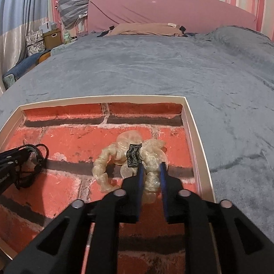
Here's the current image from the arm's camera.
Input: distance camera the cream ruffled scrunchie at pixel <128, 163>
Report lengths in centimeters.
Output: 13.5 cm.
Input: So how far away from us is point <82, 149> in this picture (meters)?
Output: 0.172 m.
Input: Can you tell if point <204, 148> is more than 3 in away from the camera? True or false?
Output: True.
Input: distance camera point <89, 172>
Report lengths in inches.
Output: 5.9 in.
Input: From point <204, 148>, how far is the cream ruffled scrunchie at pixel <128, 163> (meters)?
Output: 0.101 m.
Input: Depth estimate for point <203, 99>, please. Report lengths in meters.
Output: 0.237 m.
